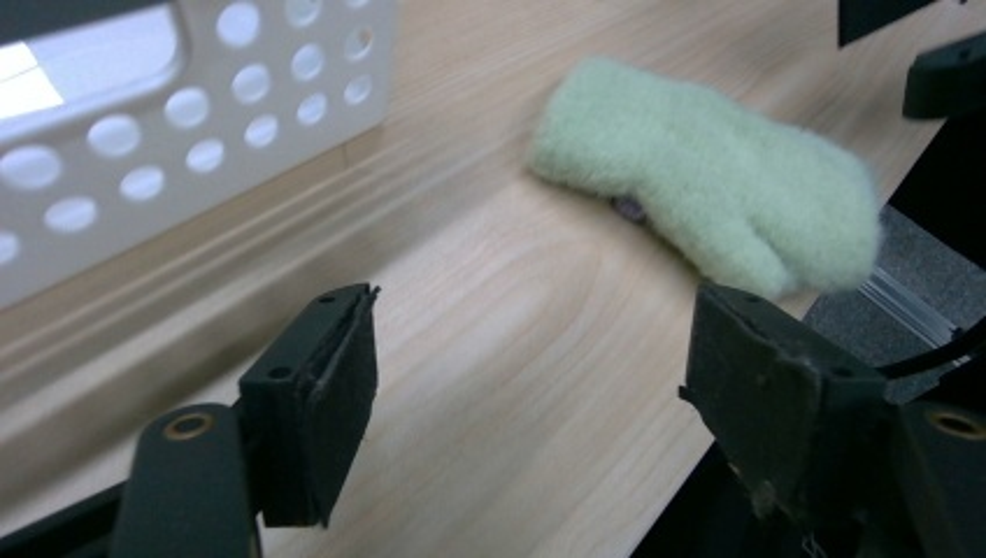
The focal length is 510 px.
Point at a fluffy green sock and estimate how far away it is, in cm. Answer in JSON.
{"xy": [754, 194], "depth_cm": 15.7}
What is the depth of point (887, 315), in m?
1.077
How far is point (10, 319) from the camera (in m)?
0.114
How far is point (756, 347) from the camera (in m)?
0.076
